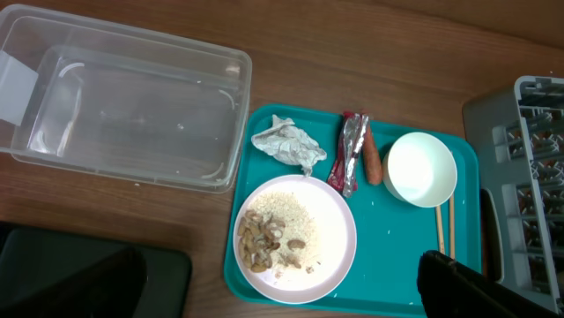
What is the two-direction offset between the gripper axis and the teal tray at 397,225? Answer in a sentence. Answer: In the gripper's own frame, pointing the fingers straight at the teal tray at 397,225 calls for a shift of 18.9cm to the right and 23.3cm down.
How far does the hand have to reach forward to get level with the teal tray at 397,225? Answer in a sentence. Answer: Ignoring sideways offset, the teal tray at 397,225 is ahead of the fingertips along the tool axis by 30.6cm.
